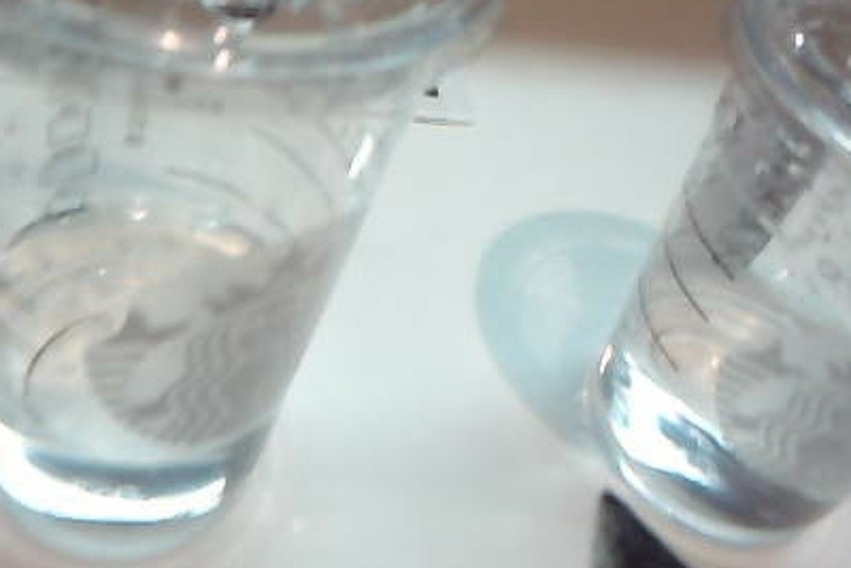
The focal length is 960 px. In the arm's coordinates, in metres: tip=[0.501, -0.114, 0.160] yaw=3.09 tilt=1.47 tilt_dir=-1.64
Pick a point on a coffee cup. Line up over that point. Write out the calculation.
Coffee cup: at (171, 162)
Where the gripper would land: below the image
Error right in the image ≈ -0.012 m
Error up in the image ≈ 0.052 m
Image right, in the arm's axes = (cos(yaw), sin(yaw)) = (cos(3.09), sin(3.09)) = (-0.999, 0.052)
Image up, in the arm's axes = (-sin(yaw), cos(yaw)) = (-0.052, -0.999)
Move = error right * image right + error up * image up = -0.012 * (-0.999, 0.052) + 0.052 * (-0.052, -0.999) = (0.009, -0.053) m
Goal = tip + move = (0.501, -0.114) + (0.009, -0.053) = (0.510, -0.167) m
Length of the move = sqrt(0.009^2 + (-0.053)^2) = 0.054 m
Lined up already (within 0.02 m)? 0.054 >= 0.02, so no
